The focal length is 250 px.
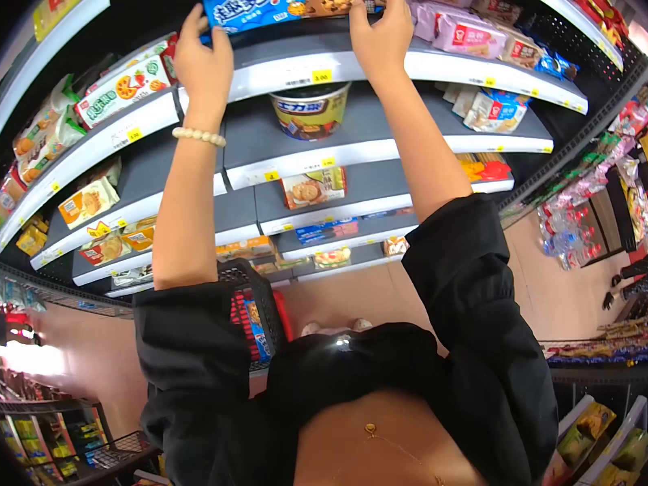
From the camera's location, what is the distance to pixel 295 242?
93.2 cm

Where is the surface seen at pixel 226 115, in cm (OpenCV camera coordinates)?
(-22.3, -28.6, 48.6)

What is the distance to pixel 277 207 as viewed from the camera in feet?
2.300

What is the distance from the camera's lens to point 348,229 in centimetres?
91.8

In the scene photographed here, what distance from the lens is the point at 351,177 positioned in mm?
692

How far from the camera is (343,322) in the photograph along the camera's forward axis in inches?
52.04

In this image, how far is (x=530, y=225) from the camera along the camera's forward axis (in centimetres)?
152.0

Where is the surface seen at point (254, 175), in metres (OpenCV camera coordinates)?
(-0.130, -0.124, 0.444)

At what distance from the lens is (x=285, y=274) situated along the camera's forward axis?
1309mm

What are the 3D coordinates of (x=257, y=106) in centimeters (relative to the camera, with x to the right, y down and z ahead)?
(-15.3, -30.7, 49.3)

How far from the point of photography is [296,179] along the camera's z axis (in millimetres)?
614

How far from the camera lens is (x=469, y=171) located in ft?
2.091
